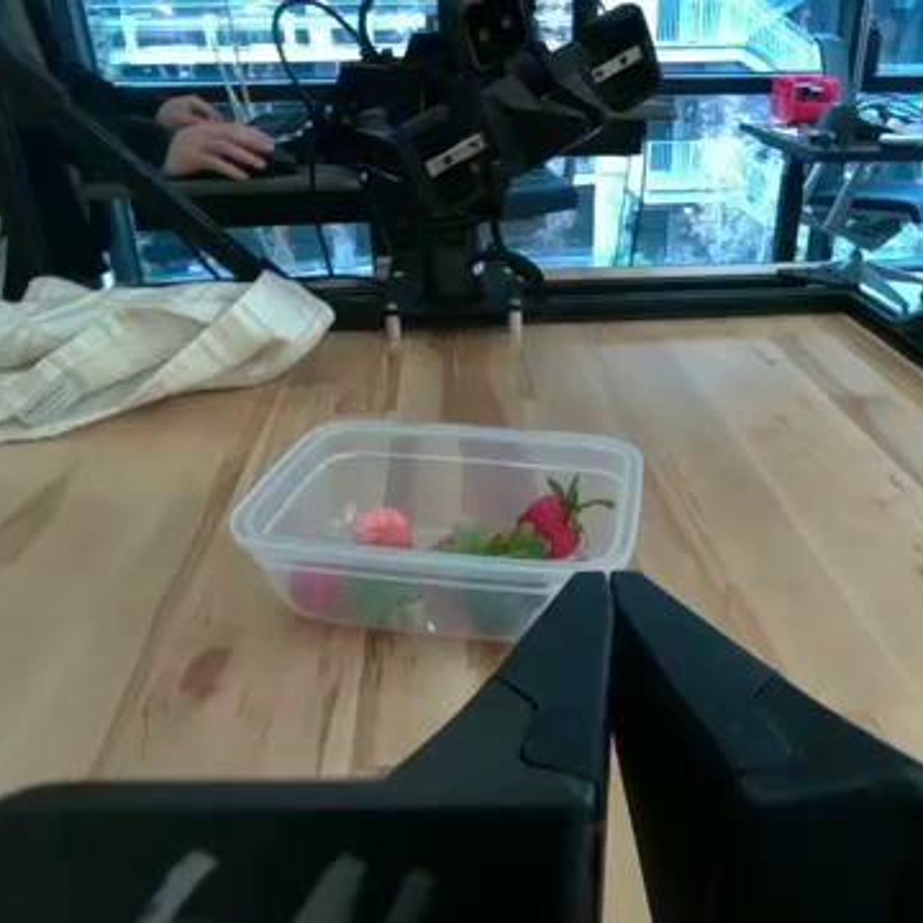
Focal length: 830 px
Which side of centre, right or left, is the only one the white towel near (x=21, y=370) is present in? left
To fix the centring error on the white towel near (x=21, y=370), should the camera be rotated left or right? left
